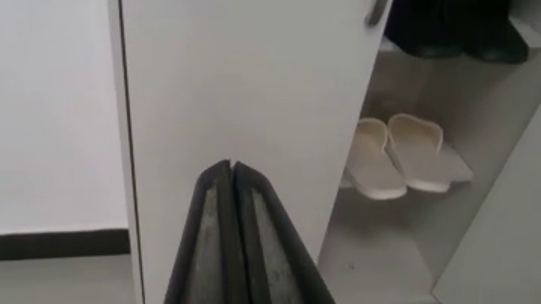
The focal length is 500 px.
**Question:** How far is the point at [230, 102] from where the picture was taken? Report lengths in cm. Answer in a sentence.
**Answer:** The distance from the camera to the point at [230, 102] is 48.1 centimetres.

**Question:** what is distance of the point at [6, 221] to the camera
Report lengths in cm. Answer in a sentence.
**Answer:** The point at [6, 221] has a depth from the camera of 83.2 centimetres.

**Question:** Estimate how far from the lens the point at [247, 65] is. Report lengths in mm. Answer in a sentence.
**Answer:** Along the camera's viewing axis, the point at [247, 65] is 462 millimetres out.

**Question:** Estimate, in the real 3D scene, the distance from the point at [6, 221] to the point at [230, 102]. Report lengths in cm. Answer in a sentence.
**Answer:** The point at [6, 221] and the point at [230, 102] sit about 58.5 centimetres from each other.

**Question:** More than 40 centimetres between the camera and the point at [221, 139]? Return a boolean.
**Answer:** True

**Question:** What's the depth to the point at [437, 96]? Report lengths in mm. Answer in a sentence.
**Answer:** The camera sees the point at [437, 96] at a depth of 830 millimetres.

